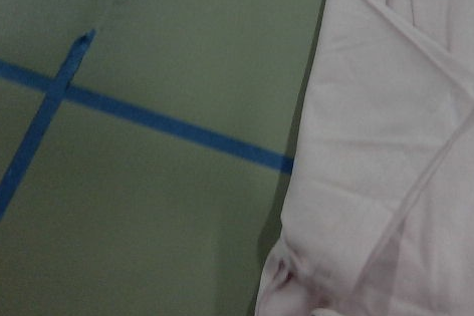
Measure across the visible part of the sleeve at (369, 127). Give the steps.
True size: about 9.5 cm
Edge pixels: (302, 114), (448, 144)
Size in the image = sqrt((448 - 302)^2 + (144 - 114)^2) = 149 px
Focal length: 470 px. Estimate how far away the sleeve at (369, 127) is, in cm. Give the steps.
Depth = focal length * true size / size in the image = 470 * 9.5 / 149 = 30.0 cm
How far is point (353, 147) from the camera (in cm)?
28.9
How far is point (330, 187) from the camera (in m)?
0.28
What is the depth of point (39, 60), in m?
0.29
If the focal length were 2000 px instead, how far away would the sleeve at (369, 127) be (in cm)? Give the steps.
Depth = focal length * true size / size in the image = 2000 * 9.5 / 149 = 127.5 cm
